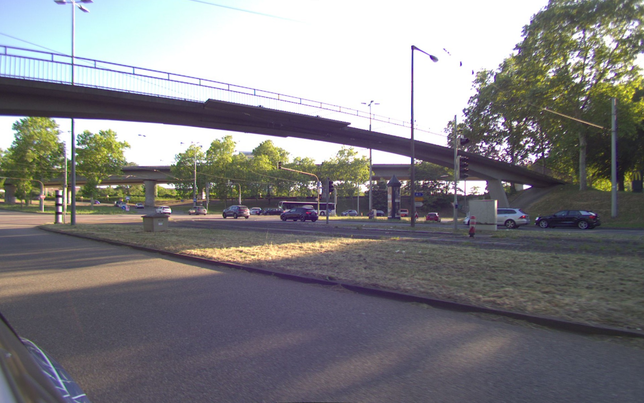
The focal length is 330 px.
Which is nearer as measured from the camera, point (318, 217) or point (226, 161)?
point (318, 217)

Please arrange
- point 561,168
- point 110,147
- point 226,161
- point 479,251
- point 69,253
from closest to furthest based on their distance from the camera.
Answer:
point 479,251, point 69,253, point 561,168, point 110,147, point 226,161

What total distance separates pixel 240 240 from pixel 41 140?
66.5m

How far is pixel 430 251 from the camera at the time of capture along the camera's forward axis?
9.52 metres

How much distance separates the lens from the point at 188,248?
1082 centimetres

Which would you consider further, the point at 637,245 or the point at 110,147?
the point at 110,147

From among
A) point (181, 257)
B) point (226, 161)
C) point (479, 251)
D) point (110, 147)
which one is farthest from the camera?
point (226, 161)

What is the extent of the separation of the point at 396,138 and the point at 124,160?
64.6m

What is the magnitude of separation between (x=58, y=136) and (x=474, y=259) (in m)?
80.3

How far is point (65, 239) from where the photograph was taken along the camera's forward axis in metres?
15.8

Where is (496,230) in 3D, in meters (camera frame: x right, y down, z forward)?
(8.26, 1.35, 15.37)

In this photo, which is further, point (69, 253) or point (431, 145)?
point (431, 145)

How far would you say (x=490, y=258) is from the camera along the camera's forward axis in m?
8.45

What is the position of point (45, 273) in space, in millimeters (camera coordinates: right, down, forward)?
(-6334, 1662, 7816)

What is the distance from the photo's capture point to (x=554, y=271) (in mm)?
6834

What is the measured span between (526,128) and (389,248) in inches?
1468

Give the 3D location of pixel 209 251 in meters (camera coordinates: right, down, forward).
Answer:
(-3.26, 1.51, 10.13)

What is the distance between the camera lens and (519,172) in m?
34.5

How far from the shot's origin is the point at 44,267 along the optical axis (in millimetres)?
8592

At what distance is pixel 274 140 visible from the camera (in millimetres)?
24835

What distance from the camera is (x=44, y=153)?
210 feet

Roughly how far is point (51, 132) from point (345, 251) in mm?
74666

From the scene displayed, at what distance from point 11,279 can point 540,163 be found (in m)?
64.7
